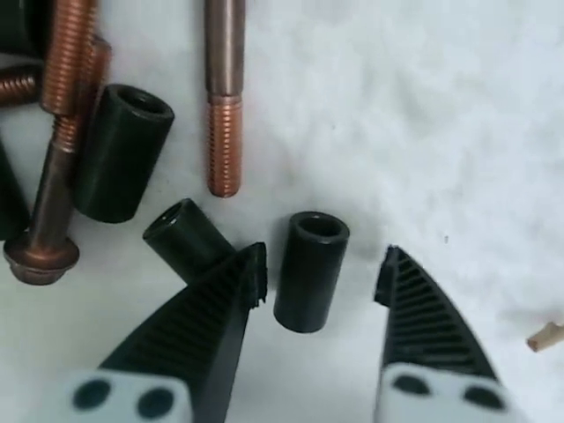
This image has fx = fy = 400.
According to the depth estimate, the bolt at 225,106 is 11.3 cm from the camera.
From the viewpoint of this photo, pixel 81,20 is 10.3 cm away.
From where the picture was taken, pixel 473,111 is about 12.0 cm away.
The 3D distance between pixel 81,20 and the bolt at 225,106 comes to 4.2 cm.
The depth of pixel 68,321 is 16.2 cm.
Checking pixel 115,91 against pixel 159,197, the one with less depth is pixel 115,91.
